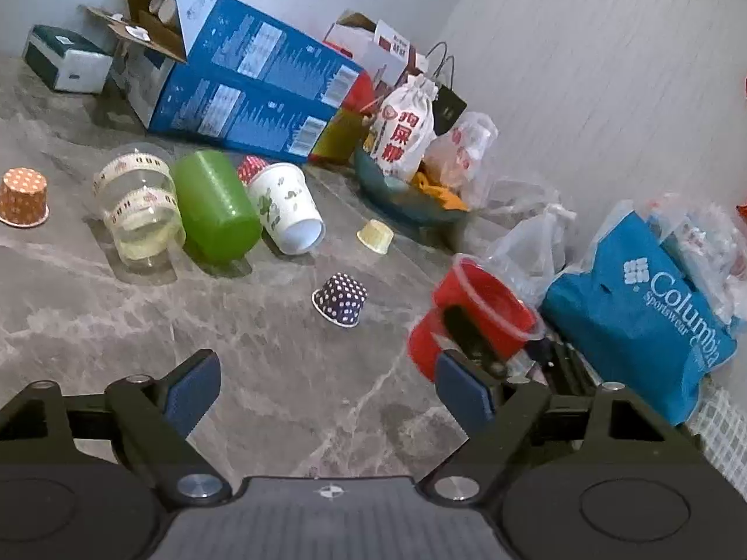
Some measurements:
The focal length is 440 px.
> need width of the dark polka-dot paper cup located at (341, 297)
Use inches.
1.6 inches
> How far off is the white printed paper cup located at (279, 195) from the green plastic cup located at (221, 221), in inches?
4.1 inches
